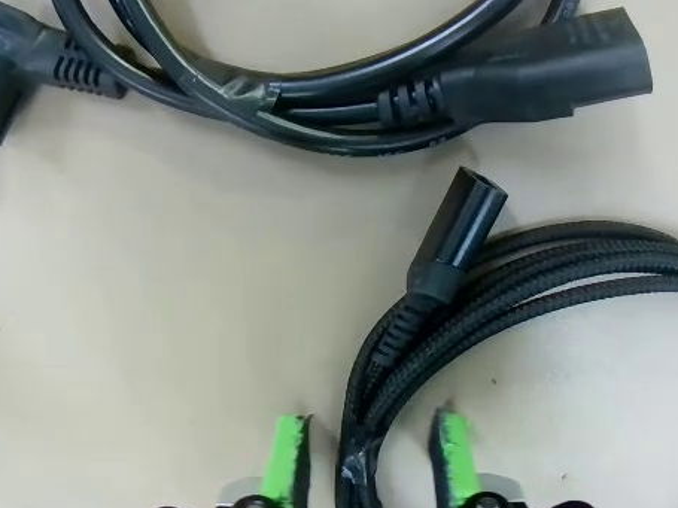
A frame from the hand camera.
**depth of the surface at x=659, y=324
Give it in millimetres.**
about 141 mm

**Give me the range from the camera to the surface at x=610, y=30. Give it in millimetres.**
about 93 mm

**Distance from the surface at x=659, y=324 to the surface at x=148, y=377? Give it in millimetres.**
about 159 mm

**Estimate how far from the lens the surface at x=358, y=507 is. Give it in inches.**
about 6.0 in

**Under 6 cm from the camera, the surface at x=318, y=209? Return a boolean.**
false

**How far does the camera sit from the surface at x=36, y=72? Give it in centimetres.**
about 12.1 cm

